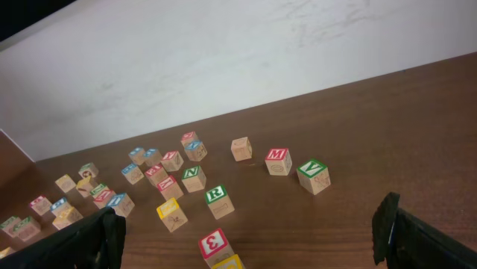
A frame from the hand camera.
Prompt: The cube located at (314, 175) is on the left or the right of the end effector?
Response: Right.

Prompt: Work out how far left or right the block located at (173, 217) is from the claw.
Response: 3.7 inches left.

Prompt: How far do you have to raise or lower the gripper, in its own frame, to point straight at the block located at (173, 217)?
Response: 7.2 inches down.

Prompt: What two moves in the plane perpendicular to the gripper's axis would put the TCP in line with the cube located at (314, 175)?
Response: 3.8 inches right / 4.1 inches down.

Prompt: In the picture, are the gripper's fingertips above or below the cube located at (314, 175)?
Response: Below.

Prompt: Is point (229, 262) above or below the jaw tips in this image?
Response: Below.

